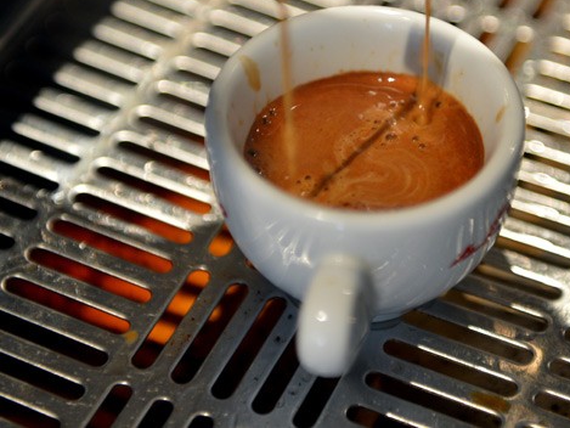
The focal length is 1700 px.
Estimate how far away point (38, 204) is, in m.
0.379
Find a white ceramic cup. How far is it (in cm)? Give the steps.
Location: (360, 240)
Edges: (331, 375), (389, 10)
Apparent span = sqrt((389 - 331)**2 + (375 - 10)**2) = 370 px
True span ~ 7.2 cm
Distance from the camera = focal length * true span / apparent span = 1700 * 7.2 / 370 = 33.1 cm
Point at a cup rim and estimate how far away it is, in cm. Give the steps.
Location: (356, 217)
Edges: (208, 134), (521, 151)
Apparent span = sqrt((521 - 208)**2 + (151 - 134)**2) = 313 px
True span ~ 6.1 cm
Distance from the camera = focal length * true span / apparent span = 1700 * 6.1 / 313 = 33.1 cm
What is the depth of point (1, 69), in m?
0.405
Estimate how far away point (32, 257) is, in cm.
37.1
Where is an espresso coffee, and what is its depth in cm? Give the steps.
Location: (366, 142)
Edges: (247, 140), (483, 145)
Apparent span = sqrt((483 - 247)**2 + (145 - 140)**2) = 236 px
True span ~ 5.0 cm
Distance from the camera = focal length * true span / apparent span = 1700 * 5.0 / 236 = 36.0 cm
